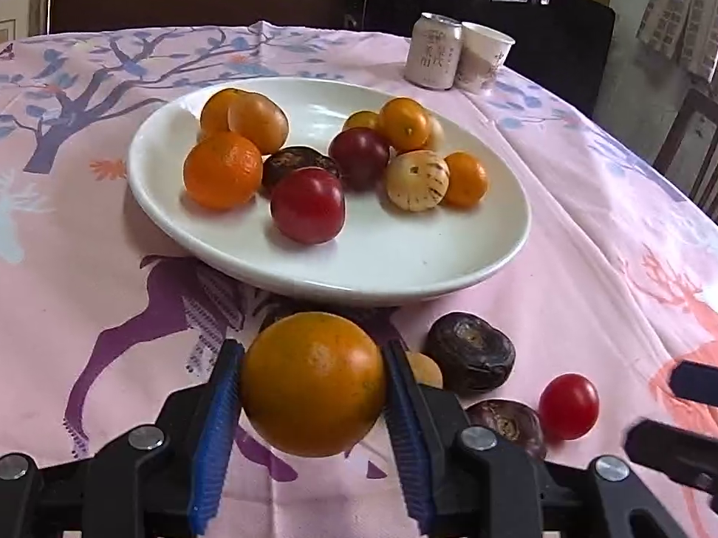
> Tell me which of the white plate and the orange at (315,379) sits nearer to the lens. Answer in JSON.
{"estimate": "orange"}
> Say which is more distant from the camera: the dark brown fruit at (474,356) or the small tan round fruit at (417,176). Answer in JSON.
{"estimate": "small tan round fruit"}
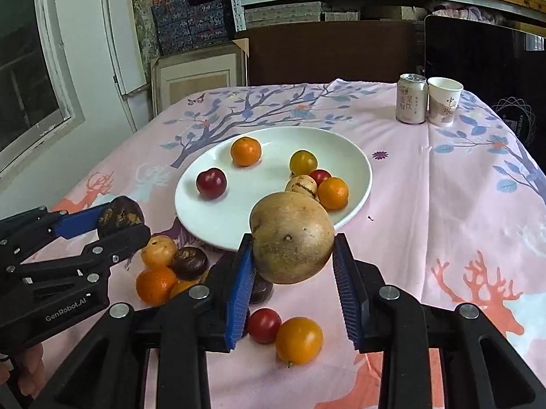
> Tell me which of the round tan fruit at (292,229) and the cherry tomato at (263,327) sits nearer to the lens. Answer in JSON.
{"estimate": "round tan fruit"}
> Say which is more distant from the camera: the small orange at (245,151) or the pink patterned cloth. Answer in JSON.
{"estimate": "small orange"}
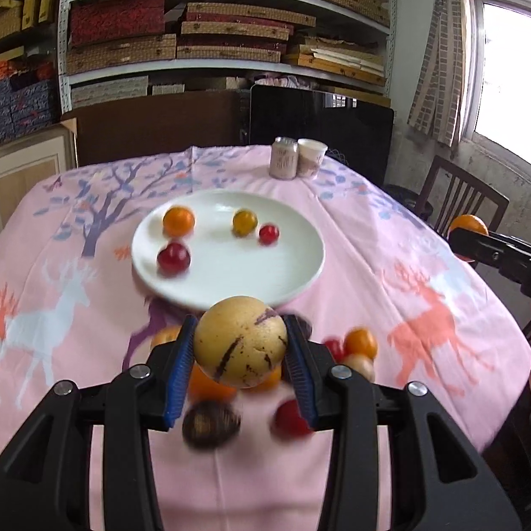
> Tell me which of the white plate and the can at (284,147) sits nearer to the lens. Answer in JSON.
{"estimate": "white plate"}
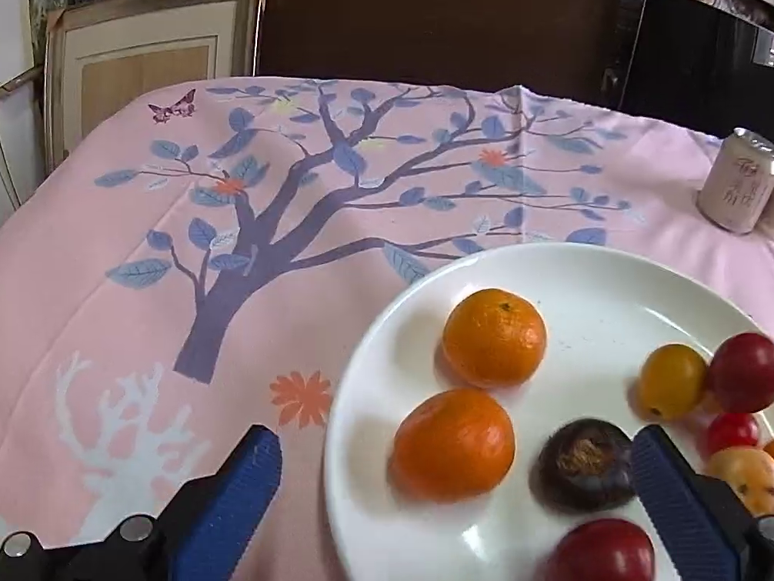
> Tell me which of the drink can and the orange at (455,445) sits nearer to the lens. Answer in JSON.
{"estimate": "orange"}
